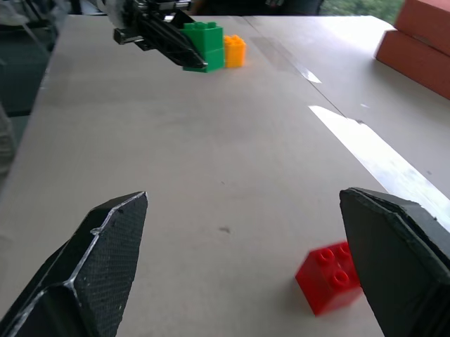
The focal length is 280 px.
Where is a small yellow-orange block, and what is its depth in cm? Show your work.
Position in the image: (235, 50)
Edge pixels: (234, 34), (234, 67)
Apparent size = 67 - 34 = 33 px
Physical size ≈ 5.0 cm
Depth = focal length × physical size / apparent size = 280 × 5.0 / 33 = 42.4 cm
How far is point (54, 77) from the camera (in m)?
0.388
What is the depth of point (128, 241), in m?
0.083
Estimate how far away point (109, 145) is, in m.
0.290
